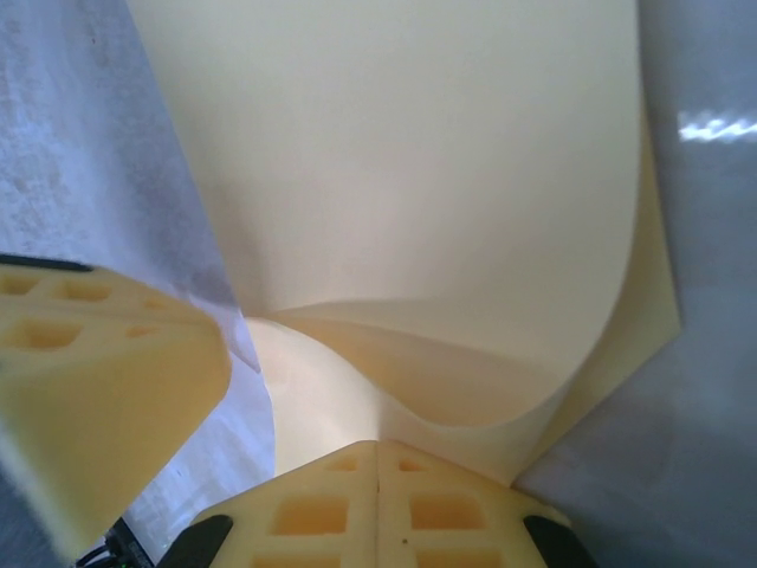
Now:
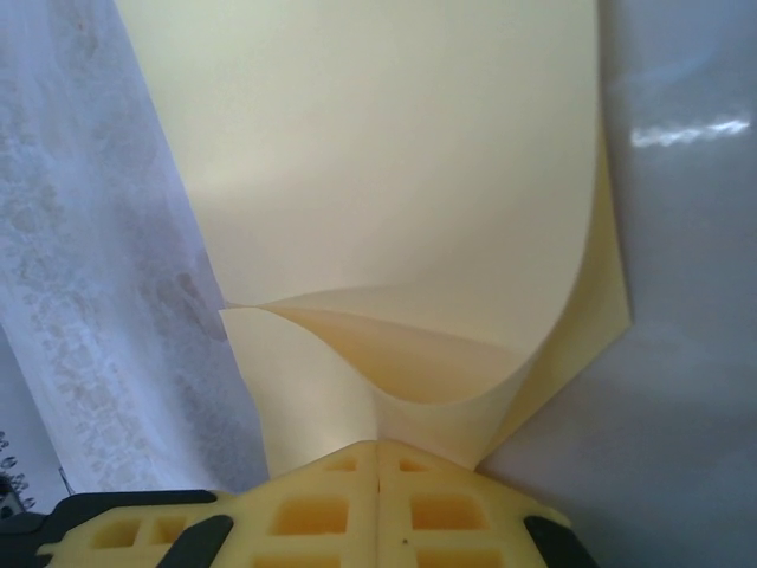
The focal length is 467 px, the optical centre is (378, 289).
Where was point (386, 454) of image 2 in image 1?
moved
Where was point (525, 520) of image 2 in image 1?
on the gripper
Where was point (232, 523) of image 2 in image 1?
on the gripper
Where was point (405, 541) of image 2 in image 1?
on the gripper
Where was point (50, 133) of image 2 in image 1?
[66, 116]
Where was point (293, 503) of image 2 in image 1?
on the gripper
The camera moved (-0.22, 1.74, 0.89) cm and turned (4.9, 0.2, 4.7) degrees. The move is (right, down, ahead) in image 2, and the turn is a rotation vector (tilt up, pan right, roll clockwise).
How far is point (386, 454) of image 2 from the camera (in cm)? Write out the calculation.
In image 1: it moved, so can't triangulate
Estimated depth ≈ 8.3 cm
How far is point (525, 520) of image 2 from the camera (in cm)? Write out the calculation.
In image 1: it moves with the camera, so can't triangulate
Estimated depth ≈ 6.2 cm
